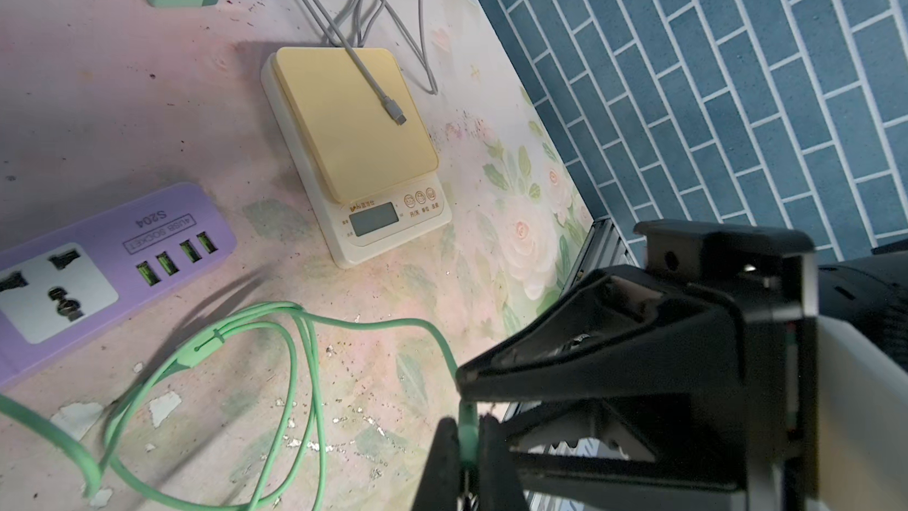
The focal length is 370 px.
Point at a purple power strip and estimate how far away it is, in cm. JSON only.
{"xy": [119, 286], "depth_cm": 18.9}
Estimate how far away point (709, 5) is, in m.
0.514
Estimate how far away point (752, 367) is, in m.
0.099
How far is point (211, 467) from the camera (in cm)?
21.7
